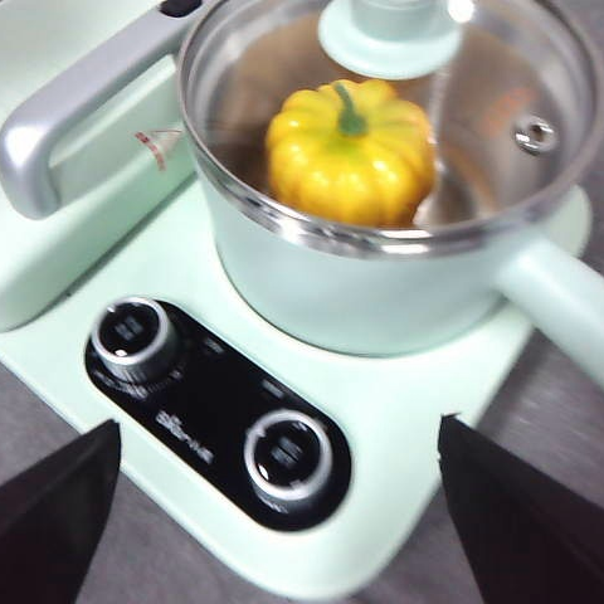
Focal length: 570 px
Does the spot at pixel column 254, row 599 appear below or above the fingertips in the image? Below
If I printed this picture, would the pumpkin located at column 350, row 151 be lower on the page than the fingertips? No
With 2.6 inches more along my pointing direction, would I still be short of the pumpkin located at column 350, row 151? Yes
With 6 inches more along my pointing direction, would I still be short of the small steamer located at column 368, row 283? No
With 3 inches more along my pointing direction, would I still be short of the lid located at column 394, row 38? Yes
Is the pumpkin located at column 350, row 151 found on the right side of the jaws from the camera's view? Yes
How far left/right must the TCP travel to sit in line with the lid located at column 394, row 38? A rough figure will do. Right by 4 centimetres
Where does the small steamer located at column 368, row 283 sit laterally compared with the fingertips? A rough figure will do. Right by 3 centimetres
